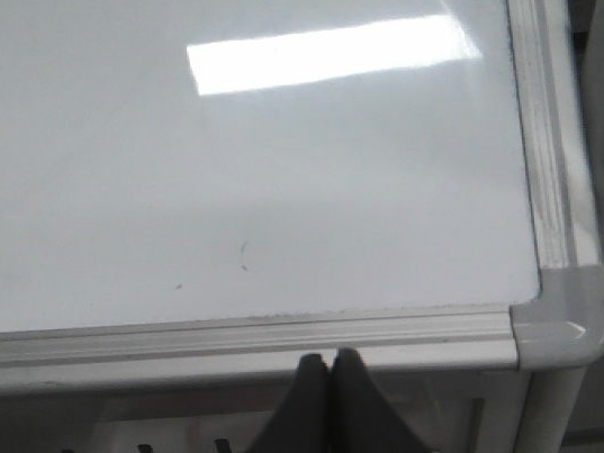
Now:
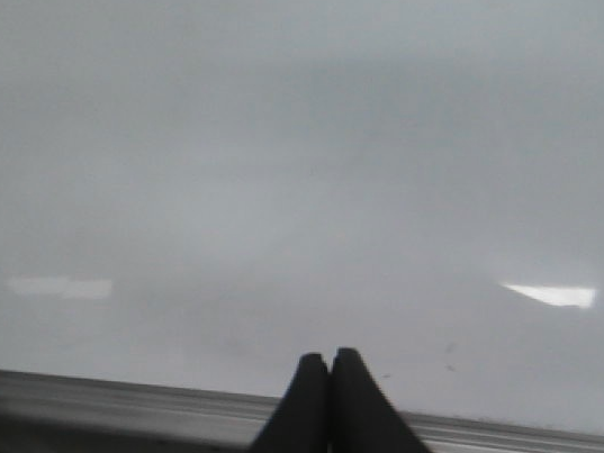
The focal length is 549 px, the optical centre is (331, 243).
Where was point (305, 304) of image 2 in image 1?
[90, 222]
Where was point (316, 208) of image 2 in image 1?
[100, 124]
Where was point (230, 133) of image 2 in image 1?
[6, 57]
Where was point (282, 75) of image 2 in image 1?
[62, 1]
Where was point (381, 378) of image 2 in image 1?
[174, 289]
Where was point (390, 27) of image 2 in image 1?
out of view
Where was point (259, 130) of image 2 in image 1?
[38, 53]
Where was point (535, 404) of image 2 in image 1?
[328, 291]
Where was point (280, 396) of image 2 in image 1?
[62, 325]
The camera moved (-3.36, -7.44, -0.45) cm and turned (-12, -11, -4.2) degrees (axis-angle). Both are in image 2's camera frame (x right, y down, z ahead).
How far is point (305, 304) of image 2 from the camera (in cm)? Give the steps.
Same point in image 1: (90, 222)
Lens distortion: small
Corrected for the turn = (90, 222) rotated by (12, 11, 4.2) degrees = (208, 95)
Shift in y = 95 - 304 = -209 px
Pixels from centre = 95 - 243 = -148 px
Depth = (focal length × move down - pixels from centre × move ahead) / shift = (549 × (-7.44) - (-148) × (-0.45)) / (-209) = (-4084.56 - 66.6) / (-209) = -4151.16 / (-209) = 19.9 cm
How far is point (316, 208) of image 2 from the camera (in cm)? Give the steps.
Same point in image 1: (100, 124)
Lens distortion: small
Corrected for the turn = (100, 124) rotated by (12, 11, 4.2) degrees = (218, -6)
Shift in y = -6 - 208 = -214 px
Pixels from centre = -6 - 243 = -249 px
Depth = (focal length × move down - pixels from centre × move ahead) / shift = (549 × (-7.44) - (-249) × (-0.45)) / (-214) = (-4084.56 - 112.05) / (-214) = -4196.61 / (-214) = 19.6 cm
